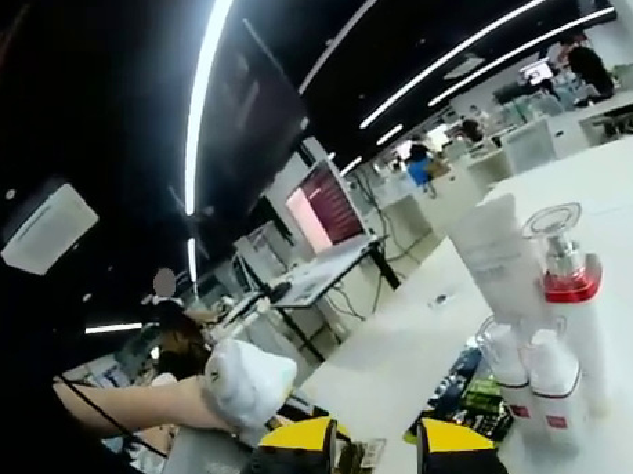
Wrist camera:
Taking depth into account, the spot at pixel (373, 43) and the spot at pixel (194, 387) are 415.6cm apart.
Taking depth into account, the spot at pixel (557, 467) and the spot at pixel (346, 423) are 28.5cm apart.
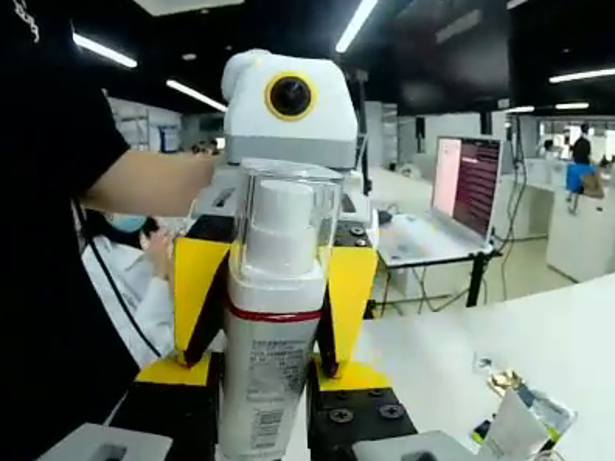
Taking depth into account, the spot at pixel (334, 318) and the spot at pixel (497, 148) are 69.0cm apart.
Taking depth into account, the spot at pixel (289, 284) and the spot at pixel (249, 72) are 13.5cm apart.
